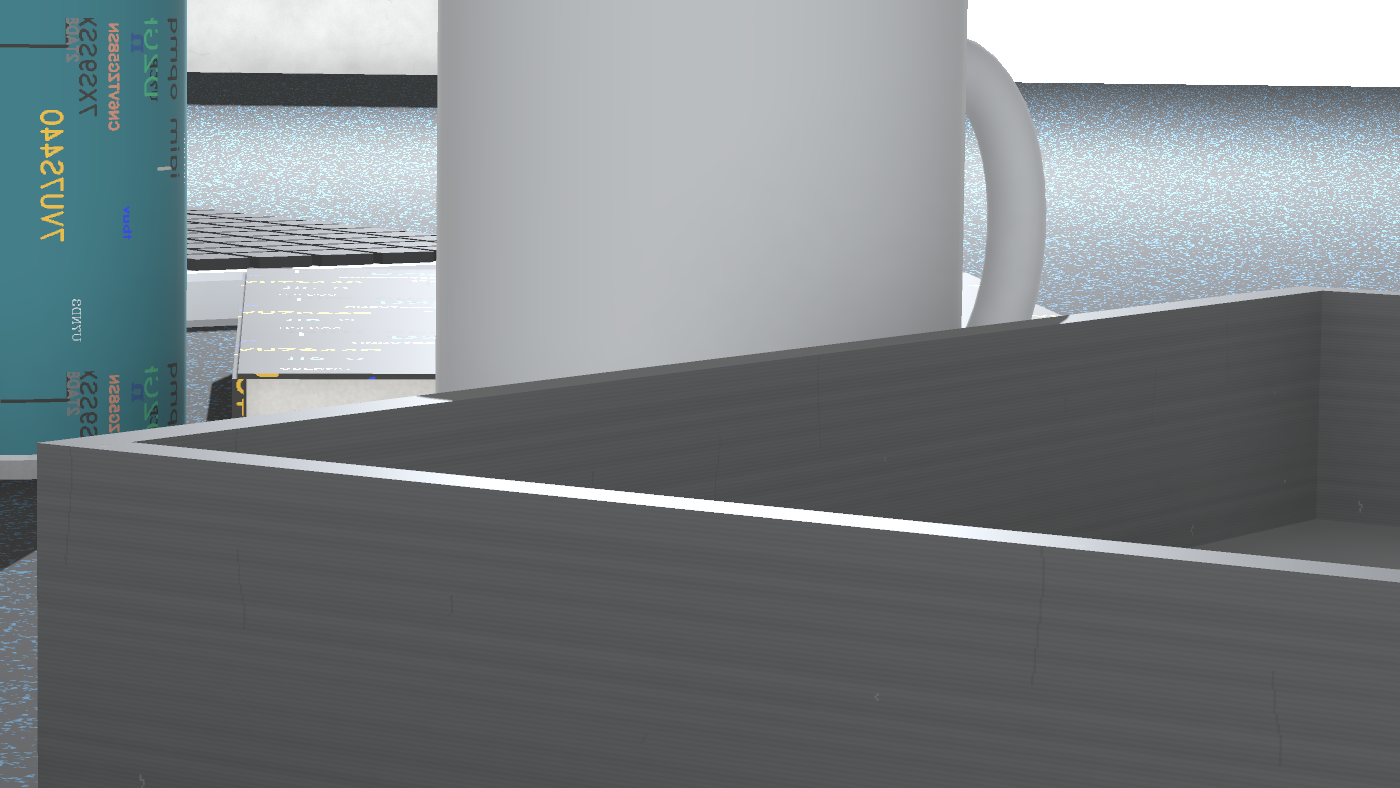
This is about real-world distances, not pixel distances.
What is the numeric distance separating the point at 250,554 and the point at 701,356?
7.09 inches

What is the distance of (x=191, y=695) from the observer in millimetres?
447

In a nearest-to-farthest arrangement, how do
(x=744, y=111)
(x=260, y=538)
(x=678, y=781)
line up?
(x=678, y=781) → (x=260, y=538) → (x=744, y=111)

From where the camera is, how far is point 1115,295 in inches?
48.27

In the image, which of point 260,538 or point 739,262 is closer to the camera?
point 260,538

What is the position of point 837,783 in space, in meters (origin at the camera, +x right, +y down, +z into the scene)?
(0.013, 0.037, 0.400)

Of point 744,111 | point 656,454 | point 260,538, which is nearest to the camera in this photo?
point 260,538

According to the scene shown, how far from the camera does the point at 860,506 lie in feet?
1.919

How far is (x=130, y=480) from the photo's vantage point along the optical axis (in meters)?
0.449

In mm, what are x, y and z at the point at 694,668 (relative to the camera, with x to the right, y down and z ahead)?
(-1, 27, 409)

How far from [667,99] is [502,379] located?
0.051 metres

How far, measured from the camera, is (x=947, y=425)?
0.603 meters

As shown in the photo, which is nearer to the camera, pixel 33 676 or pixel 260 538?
pixel 260 538

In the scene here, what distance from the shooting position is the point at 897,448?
1.942 feet

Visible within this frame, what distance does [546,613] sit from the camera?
419 millimetres

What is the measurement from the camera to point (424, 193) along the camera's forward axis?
67.73 inches

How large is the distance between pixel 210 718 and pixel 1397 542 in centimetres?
28.5

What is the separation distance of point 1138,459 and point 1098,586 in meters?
0.271

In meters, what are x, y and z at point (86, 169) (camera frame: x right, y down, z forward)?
(-0.111, -0.041, 0.755)

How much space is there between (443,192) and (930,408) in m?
0.090

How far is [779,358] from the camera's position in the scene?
0.567 meters

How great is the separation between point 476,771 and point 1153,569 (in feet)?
0.270

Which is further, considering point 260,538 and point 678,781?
point 260,538
